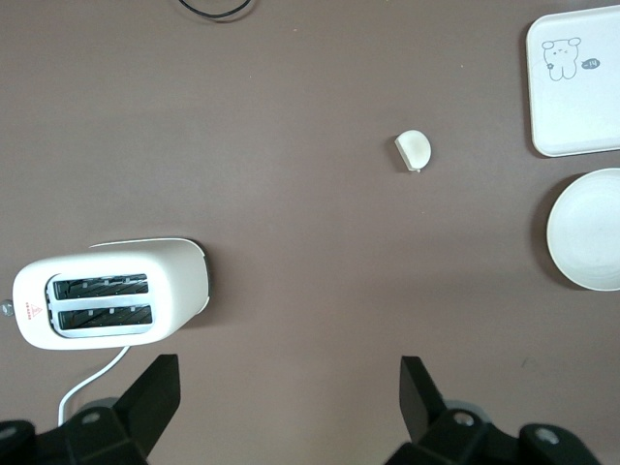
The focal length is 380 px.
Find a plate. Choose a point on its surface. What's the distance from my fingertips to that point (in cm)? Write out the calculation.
Where the fingertips would meet: at (289, 378), depth ≈ 16.4 cm
Plate: at (584, 218), depth ≈ 62.2 cm
Forward = object depth - fingertip depth = 62.2 - 16.4 = 45.8 cm
Right of the fingertips ≈ 46.4 cm
Down from the fingertips ≈ -9.3 cm
Straight-line distance = sqrt(forward^2 + right^2 + down^2) = sqrt(45.8^2 + 46.4^2 + (-9.3)^2) = 65.9 cm
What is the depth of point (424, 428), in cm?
11.5
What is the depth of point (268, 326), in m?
0.66
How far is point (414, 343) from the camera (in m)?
0.65
